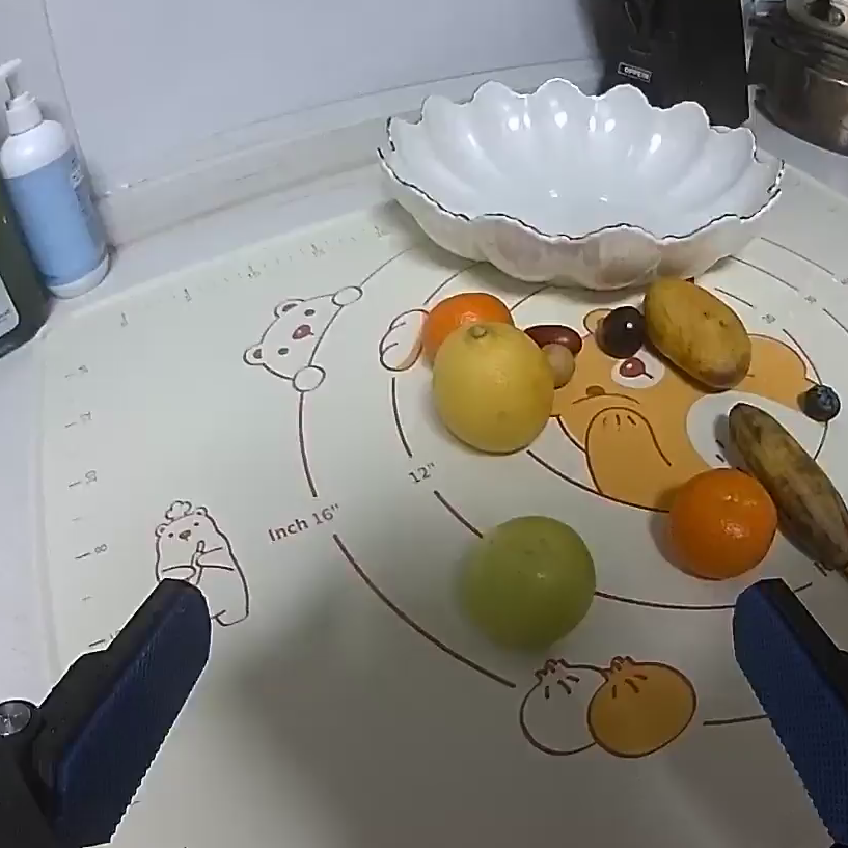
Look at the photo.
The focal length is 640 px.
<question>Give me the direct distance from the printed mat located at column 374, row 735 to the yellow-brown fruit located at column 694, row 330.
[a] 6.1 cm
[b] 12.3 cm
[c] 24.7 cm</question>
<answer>c</answer>
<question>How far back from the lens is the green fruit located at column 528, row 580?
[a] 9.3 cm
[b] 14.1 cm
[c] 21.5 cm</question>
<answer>c</answer>
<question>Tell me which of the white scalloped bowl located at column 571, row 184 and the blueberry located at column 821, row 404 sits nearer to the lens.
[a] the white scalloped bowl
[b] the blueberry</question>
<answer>b</answer>
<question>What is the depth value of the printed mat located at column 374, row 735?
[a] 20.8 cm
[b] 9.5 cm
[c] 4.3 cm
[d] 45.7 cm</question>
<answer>a</answer>
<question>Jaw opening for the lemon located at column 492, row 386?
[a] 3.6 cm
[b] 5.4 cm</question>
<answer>b</answer>
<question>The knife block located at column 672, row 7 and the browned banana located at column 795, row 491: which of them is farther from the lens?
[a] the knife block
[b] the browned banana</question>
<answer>a</answer>
